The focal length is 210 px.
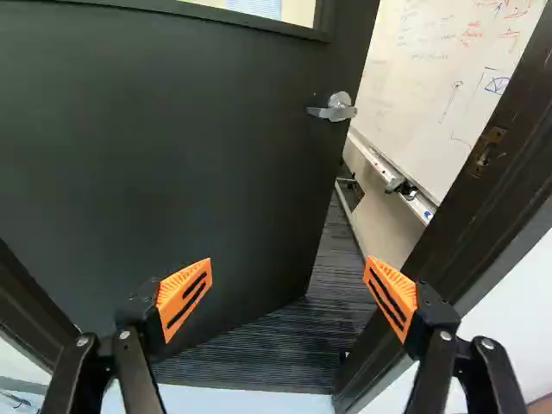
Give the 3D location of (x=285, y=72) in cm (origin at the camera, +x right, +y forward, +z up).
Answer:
(0.7, 49.5, 34.6)

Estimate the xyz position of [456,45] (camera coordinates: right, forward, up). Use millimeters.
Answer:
(656, 747, 641)

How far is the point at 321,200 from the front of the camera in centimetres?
82.4

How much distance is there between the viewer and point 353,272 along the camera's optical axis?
1.409 meters

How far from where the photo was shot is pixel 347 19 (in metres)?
0.495

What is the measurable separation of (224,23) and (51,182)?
0.468 meters

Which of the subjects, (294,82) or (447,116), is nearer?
(294,82)

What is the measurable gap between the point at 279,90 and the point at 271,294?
2.888 ft

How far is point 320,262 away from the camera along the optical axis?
145.7 cm

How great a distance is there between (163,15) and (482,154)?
0.560 m

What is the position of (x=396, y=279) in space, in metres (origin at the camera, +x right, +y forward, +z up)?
(0.080, 0.144, -0.044)

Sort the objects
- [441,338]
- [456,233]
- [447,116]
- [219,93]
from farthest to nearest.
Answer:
[447,116] > [219,93] > [456,233] > [441,338]

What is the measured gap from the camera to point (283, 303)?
3.766 feet

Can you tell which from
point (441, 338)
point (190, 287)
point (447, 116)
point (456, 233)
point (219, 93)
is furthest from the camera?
point (447, 116)

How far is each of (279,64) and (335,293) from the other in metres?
1.193

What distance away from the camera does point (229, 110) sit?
1.586ft

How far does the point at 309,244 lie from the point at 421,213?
18.51 inches

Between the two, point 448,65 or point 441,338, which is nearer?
point 441,338

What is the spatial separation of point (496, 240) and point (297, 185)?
0.523 meters

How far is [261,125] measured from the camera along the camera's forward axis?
541 millimetres

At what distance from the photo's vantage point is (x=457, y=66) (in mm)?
745

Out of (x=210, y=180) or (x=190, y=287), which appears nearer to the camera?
(x=190, y=287)

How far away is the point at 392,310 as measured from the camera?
137 millimetres
